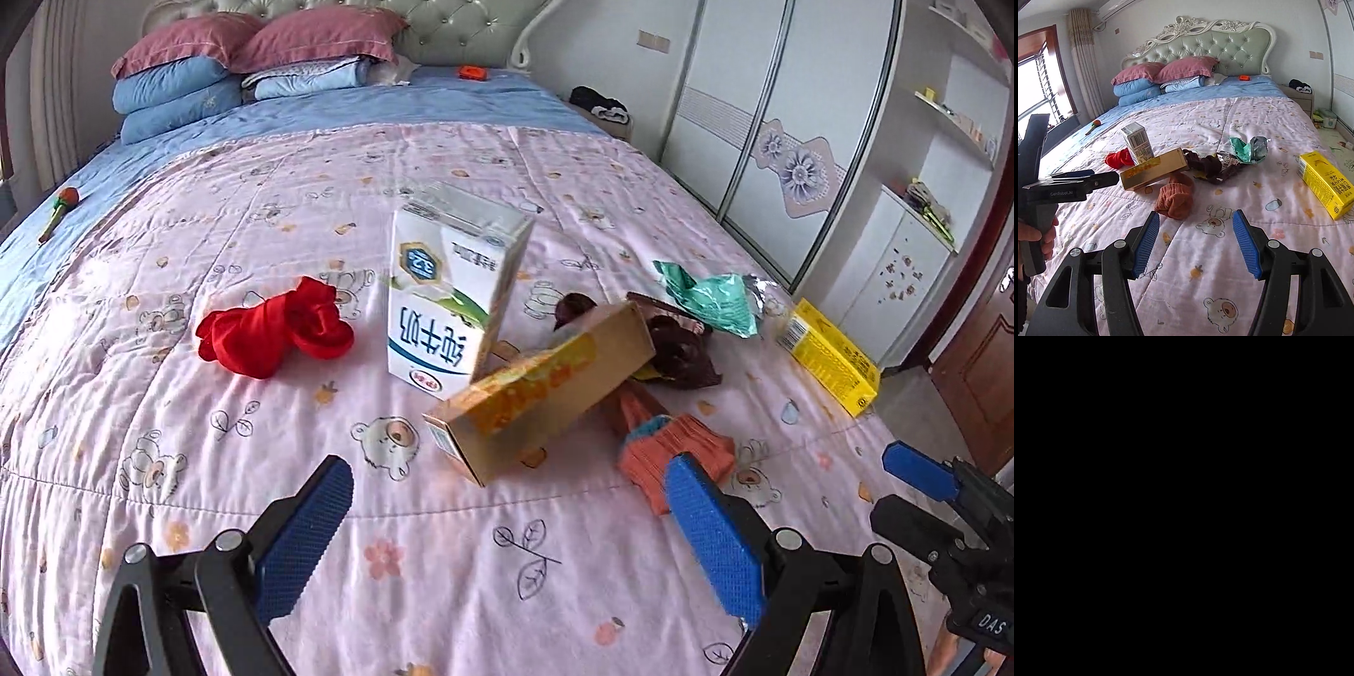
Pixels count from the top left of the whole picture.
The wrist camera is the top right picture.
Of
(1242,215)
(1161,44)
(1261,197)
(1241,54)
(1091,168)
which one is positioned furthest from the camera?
(1161,44)

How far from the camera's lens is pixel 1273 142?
33.0cm

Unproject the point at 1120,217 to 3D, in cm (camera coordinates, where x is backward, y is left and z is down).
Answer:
(-25.4, 11.6, 8.6)

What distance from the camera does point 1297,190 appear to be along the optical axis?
208mm

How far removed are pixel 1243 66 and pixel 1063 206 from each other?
1.941 m

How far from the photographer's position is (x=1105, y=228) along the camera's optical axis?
239mm

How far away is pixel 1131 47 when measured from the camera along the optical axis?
5.798 ft

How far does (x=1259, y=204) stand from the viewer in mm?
210

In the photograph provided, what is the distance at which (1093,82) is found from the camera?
5.973 ft

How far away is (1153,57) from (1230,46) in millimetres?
1022

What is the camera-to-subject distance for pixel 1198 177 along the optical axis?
11.29 inches

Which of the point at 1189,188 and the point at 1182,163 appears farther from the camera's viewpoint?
the point at 1182,163

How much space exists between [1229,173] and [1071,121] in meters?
2.349

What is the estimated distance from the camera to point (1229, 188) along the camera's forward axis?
251 millimetres

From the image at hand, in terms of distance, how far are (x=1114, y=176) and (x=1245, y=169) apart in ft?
0.720

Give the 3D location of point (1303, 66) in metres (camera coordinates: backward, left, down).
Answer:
(-1.208, -1.373, -1.242)

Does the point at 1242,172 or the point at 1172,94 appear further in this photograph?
the point at 1172,94

